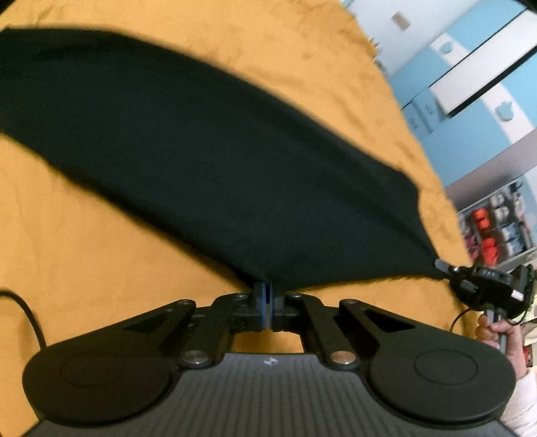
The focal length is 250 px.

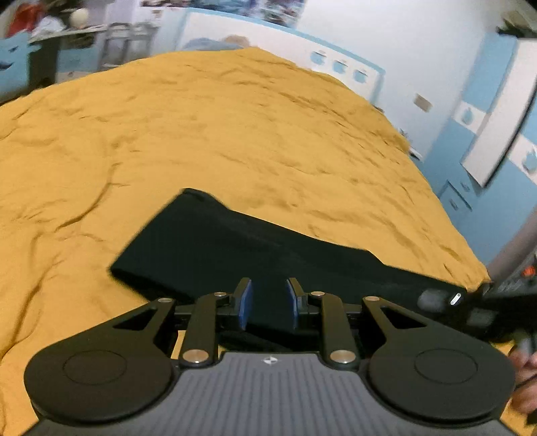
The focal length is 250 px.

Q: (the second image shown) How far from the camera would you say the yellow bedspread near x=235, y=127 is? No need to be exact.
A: Approximately 633mm
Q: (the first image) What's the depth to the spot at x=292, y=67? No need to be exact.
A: Approximately 395mm
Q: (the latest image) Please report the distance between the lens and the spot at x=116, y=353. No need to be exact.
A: Approximately 54mm
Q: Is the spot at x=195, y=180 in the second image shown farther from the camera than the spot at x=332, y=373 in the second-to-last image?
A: Yes
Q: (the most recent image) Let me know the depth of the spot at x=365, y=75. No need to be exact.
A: Approximately 1543mm
